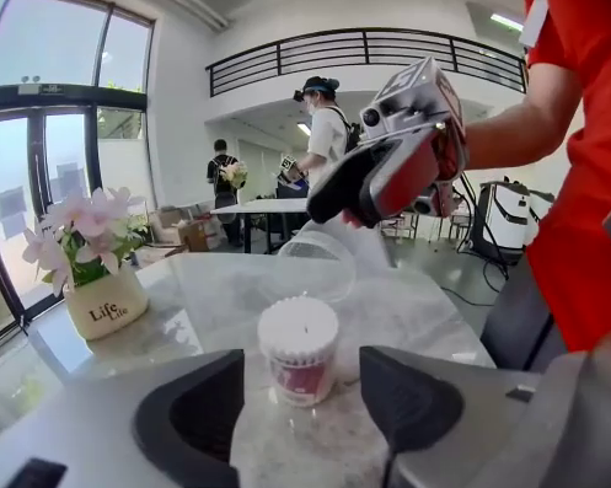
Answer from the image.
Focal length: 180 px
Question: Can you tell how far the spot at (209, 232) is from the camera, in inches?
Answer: 100.3 in.

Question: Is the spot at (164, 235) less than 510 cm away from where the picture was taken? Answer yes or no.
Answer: Yes.

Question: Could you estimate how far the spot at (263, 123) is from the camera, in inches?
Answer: 154.2 in.

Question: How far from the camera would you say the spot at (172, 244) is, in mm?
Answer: 2049 mm.

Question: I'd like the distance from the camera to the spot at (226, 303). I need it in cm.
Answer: 23.5 cm.

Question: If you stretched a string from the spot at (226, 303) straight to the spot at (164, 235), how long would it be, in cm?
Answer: 253.3 cm.

